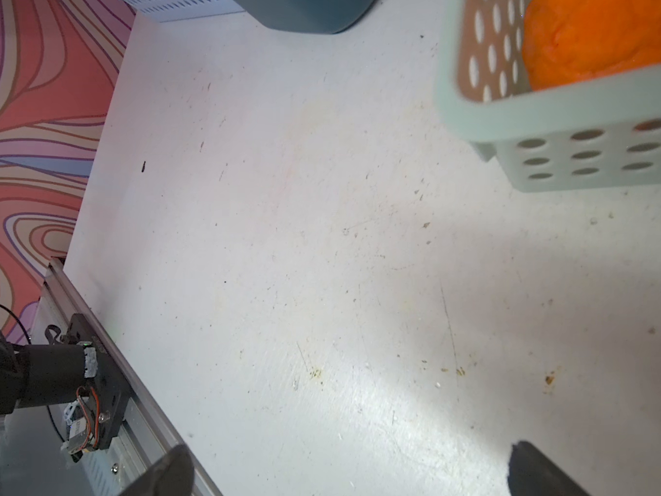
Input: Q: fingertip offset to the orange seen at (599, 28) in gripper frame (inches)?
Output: right: 2.9, up: 4.2, forward: 2.3
